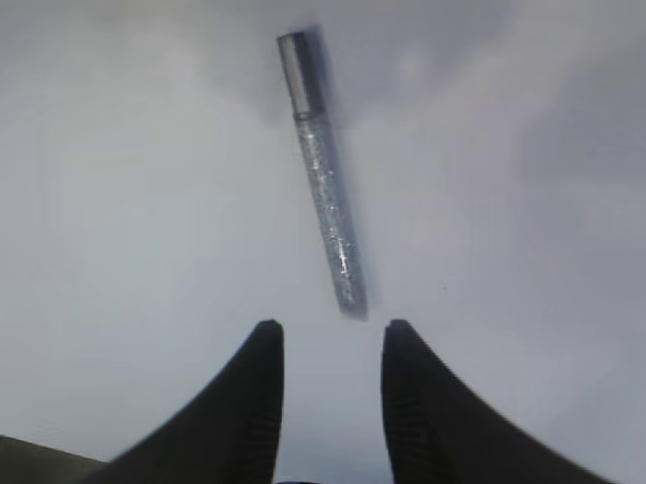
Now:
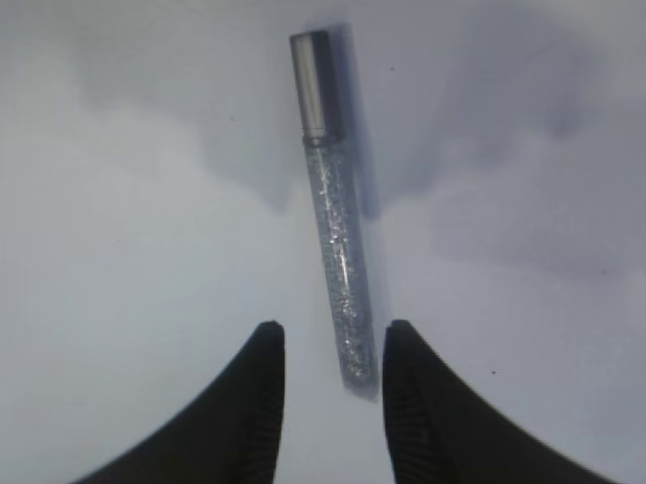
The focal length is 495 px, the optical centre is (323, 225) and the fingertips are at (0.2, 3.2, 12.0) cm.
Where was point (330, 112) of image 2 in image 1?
[313, 97]
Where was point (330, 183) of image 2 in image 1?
[316, 147]
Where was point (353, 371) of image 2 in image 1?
[346, 296]
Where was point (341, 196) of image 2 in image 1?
[326, 155]
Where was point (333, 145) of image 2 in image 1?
[316, 118]
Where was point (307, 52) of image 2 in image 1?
[290, 50]
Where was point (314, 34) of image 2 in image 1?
[295, 37]
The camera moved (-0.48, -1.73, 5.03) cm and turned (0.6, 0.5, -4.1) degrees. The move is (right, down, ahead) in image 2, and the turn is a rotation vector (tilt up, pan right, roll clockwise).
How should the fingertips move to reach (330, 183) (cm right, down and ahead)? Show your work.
Match in image 1: (316, 147)
Lens distortion: small
With the camera's turn undone = (316, 147) rotated by (-0.6, -0.5, 4.1) degrees = (317, 152)
Shift in y = 152 − 183 = -31 px
Pixels from centre = 152 − 225 = -73 px
Depth = (focal length × move down − pixels from centre × move ahead) ÷ shift = (495 × (-1.73) − (-73) × 5.03) ÷ (-31) = (-856.35 − (-367.19)) ÷ (-31) = -489.16 ÷ (-31) = 15.8 cm
Right of the camera = (x − centre x) × depth ÷ focal length = (330 − 323) × 15.8 ÷ 495 = 0.2 cm
Down from the camera = (y − centre y) × depth ÷ focal length = (183 − 225) × 15.8 ÷ 495 = -1.3 cm
From the fingertips = (right, down, depth) − fingertips = (0.2, -1.3, 15.8) − (0.2, 3.2, 12.0) = (0.0, -4.5, 3.8) cm
Between the fingers? no
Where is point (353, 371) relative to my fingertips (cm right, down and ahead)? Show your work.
Match in image 1: (346, 296)
Lens distortion: small
With the camera's turn undone = (346, 296) rotated by (-0.6, -0.5, 4.1) degrees = (336, 303)
Shift in y = 303 − 371 = -68 px
Pixels from centre = 303 − 225 = 78 px
Depth = (focal length × move down − pixels from centre × move ahead) ÷ shift = (495 × (-1.73) − 78 × 5.03) ÷ (-68) = (-856.35 − 392.34) ÷ (-68) = -1248.69 ÷ (-68) = 18.4 cm
Right of the camera = (x − centre x) × depth ÷ focal length = (353 − 323) × 18.4 ÷ 495 = 1.1 cm
Down from the camera = (y − centre y) × depth ÷ focal length = (371 − 225) × 18.4 ÷ 495 = 5.4 cm
From the fingertips = (right, down, depth) − fingertips = (1.1, 5.4, 18.4) − (0.2, 3.2, 12.0) = (0.9, 2.2, 6.4) cm
Between the fingers? no
